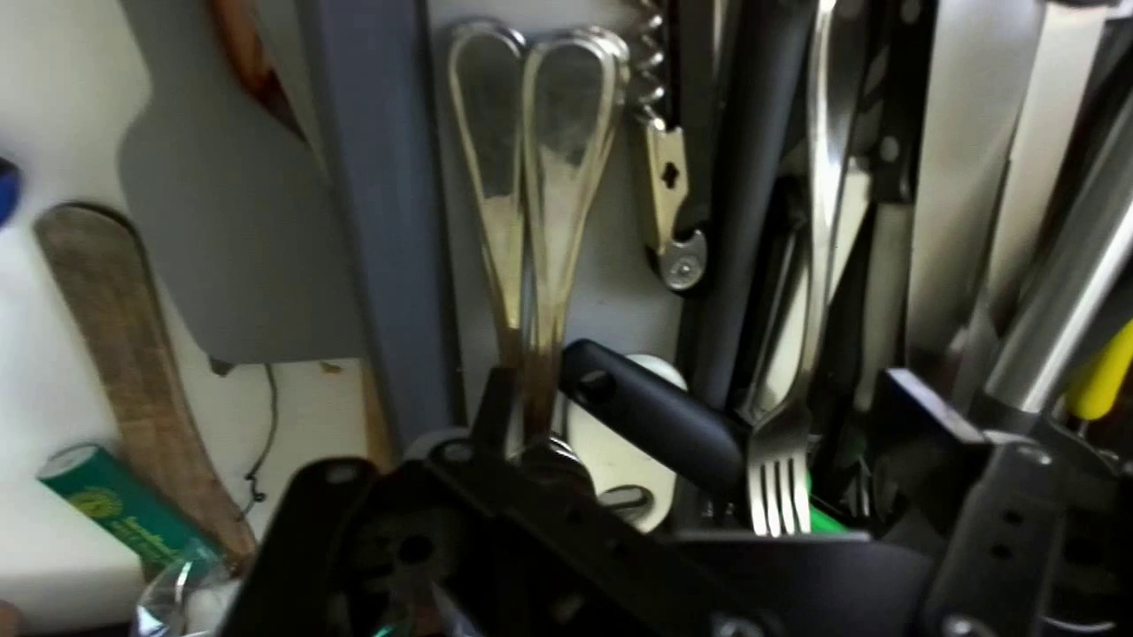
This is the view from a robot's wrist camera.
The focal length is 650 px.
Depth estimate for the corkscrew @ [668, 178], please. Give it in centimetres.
Roughly 19.3cm.
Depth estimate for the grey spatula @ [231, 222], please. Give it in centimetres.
Roughly 18.6cm.
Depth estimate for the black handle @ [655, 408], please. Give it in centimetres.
Roughly 22.7cm.
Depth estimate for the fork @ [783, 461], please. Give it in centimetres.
Roughly 24.0cm.
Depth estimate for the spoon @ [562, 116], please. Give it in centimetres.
Roughly 17.8cm.
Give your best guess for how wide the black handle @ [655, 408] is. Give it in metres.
Roughly 0.026m.
